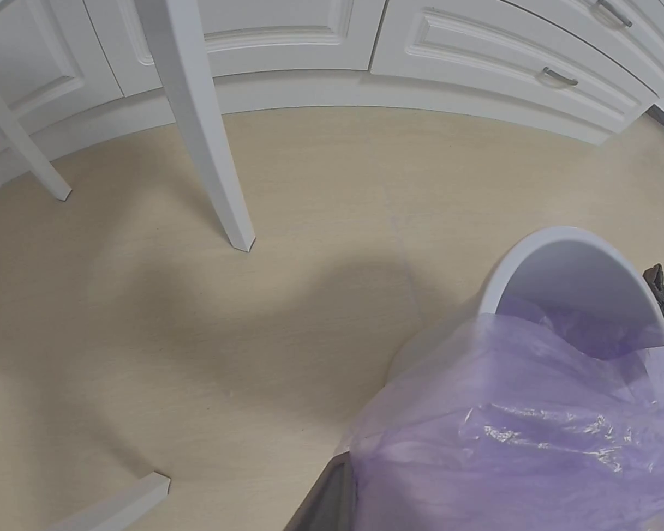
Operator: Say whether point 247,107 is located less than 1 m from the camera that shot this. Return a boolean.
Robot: true
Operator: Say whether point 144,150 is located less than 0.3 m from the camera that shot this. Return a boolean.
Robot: false
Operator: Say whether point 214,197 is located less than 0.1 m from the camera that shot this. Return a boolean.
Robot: false
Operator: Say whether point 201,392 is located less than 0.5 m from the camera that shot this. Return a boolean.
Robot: true
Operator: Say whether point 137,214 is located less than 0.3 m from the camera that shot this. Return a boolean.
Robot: false
